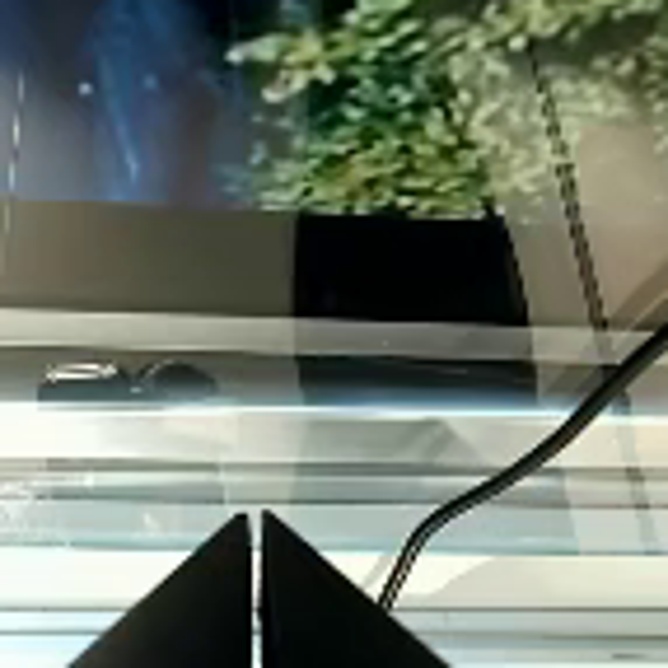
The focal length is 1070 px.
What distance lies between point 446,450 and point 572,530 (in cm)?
8.1

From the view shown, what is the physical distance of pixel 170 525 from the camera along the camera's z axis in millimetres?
463

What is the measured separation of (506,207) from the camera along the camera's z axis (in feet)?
1.162

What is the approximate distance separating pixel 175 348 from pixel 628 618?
0.294 metres

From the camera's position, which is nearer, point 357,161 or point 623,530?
point 357,161

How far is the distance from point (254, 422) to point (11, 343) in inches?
4.22

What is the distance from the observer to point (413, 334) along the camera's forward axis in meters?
0.421

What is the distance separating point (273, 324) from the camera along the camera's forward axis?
0.411 meters

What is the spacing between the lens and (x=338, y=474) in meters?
0.476

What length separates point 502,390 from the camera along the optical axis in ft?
1.517

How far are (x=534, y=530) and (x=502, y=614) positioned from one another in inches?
2.86

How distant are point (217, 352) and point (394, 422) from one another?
0.284 feet

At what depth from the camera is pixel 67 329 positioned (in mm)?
407

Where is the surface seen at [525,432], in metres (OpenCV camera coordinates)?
(0.083, 0.043, 0.477)

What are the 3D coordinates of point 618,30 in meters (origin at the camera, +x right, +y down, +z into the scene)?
(0.074, -0.079, 0.299)

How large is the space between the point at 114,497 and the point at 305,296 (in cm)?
13.4

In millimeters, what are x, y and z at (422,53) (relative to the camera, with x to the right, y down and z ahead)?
(23, -74, 294)

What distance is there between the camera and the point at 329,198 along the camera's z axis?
346 mm

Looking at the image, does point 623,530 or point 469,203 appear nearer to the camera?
point 469,203

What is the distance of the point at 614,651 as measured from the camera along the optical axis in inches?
23.02
